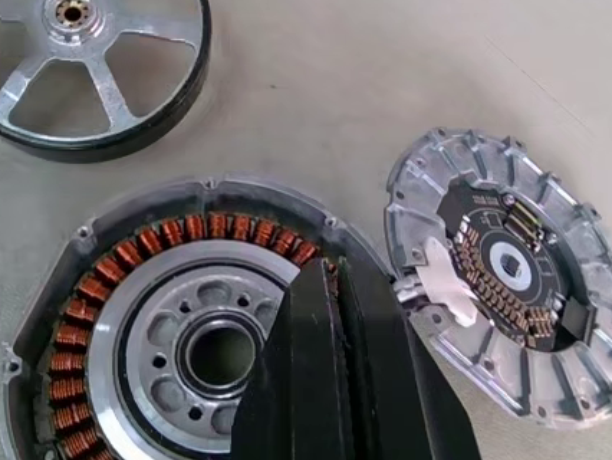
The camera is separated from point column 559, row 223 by 18.1 cm.
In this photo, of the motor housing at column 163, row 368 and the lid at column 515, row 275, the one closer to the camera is the motor housing.
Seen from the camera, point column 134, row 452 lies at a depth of 11.7 cm.
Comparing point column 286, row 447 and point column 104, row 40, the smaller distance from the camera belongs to point column 286, row 447.
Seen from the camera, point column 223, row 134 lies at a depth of 18.4 cm.
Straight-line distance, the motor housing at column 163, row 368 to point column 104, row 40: 9.7 cm.
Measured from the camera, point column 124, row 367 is 12.3 cm away.
